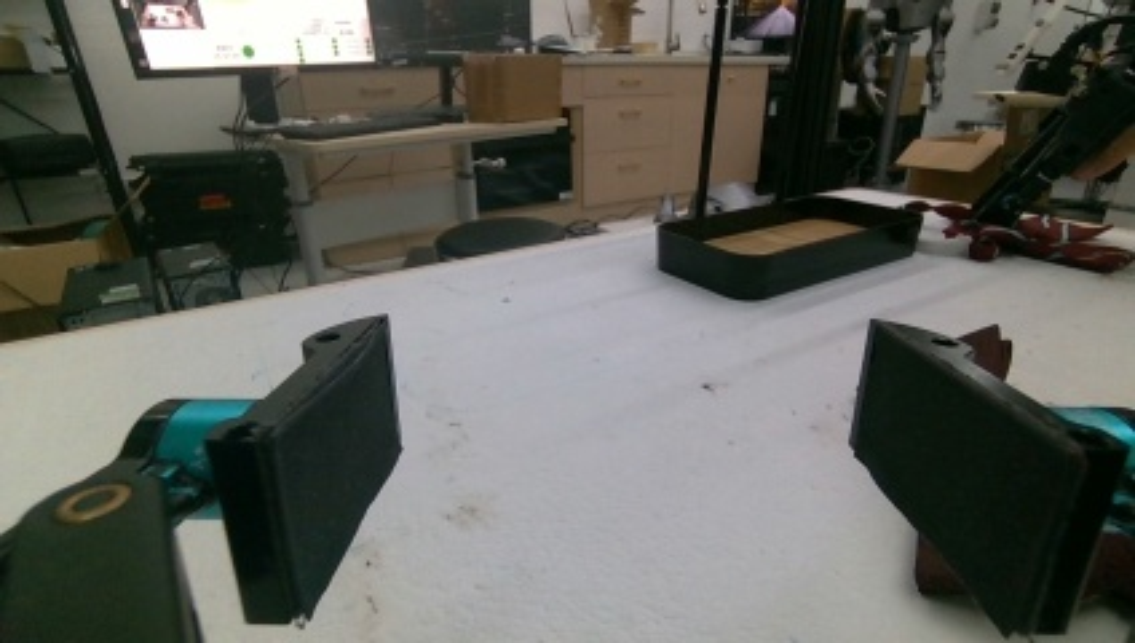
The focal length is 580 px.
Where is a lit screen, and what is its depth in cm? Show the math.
Location: (247, 30)
Edges: (140, 36), (370, 36)
Apparent size = 370 - 140 = 230 px
True size ≈ 55.0 cm
Depth = focal length · true size / apparent size = 580 · 55.0 / 230 = 138.7 cm
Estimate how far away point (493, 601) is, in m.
0.16
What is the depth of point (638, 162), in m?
2.98
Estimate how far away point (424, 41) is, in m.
1.76
